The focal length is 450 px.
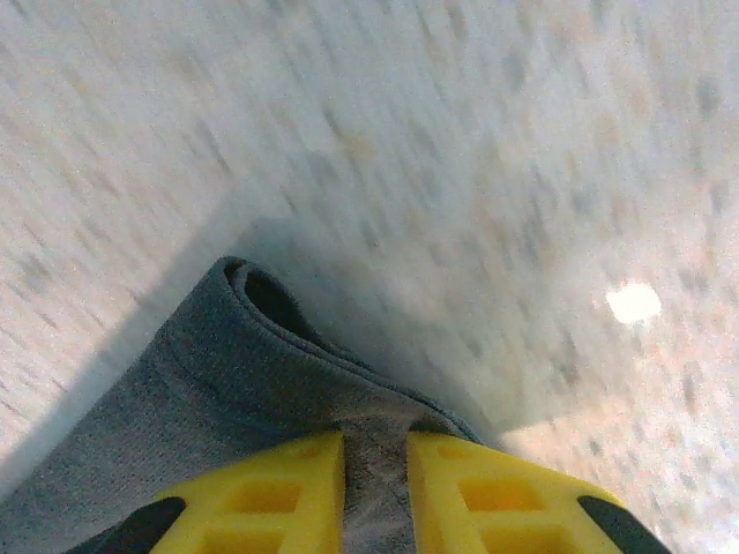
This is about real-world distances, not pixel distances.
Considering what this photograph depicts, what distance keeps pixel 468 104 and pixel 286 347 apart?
4.8cm

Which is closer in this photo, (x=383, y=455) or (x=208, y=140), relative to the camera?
(x=208, y=140)

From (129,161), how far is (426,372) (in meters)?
0.063

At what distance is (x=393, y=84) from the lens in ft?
0.206

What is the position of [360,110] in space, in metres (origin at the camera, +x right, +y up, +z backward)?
(-0.001, 0.025, -0.065)

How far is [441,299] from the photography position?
0.078 metres

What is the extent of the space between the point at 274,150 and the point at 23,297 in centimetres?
6.0

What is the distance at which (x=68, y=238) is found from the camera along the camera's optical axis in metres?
0.079

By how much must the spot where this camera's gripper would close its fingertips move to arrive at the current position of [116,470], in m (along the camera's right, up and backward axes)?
(-0.058, -0.007, -0.006)

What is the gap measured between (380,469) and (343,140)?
0.064 m

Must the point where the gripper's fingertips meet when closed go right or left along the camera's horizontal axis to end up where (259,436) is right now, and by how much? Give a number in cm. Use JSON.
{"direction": "left", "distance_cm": 2.3}

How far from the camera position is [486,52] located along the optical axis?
0.060m

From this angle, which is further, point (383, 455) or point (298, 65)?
point (383, 455)

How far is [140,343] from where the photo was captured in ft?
0.293

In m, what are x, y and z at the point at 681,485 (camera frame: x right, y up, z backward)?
(0.064, -0.042, -0.093)

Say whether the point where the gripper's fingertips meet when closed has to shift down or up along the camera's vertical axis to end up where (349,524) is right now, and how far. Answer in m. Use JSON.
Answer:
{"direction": "down", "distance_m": 0.018}

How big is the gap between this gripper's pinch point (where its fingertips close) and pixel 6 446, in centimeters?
9.1

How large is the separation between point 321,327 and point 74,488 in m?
0.076

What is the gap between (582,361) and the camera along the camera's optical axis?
81 mm

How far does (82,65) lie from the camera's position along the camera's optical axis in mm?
66

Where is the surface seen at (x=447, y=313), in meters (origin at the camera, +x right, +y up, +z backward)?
(0.013, -0.006, -0.079)

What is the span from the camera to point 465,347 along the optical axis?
8.2 cm

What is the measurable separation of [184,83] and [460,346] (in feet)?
0.203

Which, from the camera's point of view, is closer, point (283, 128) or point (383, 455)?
point (283, 128)

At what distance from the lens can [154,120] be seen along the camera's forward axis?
0.224 ft
